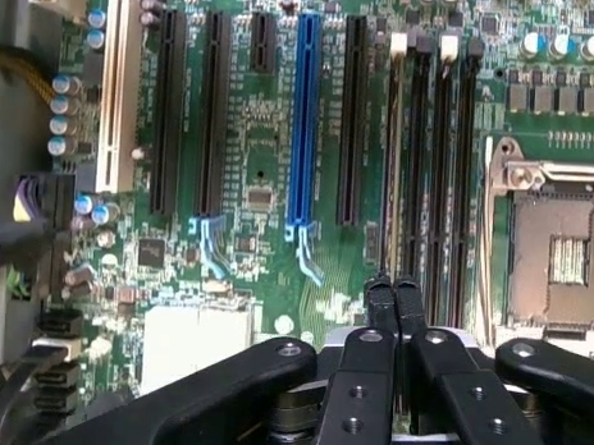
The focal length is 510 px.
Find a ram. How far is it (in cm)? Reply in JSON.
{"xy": [392, 151], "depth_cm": 21.7}
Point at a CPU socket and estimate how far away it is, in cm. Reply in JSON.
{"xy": [571, 257], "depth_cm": 21.4}
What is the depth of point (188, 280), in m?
0.223
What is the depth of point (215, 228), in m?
0.217
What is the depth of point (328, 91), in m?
0.222
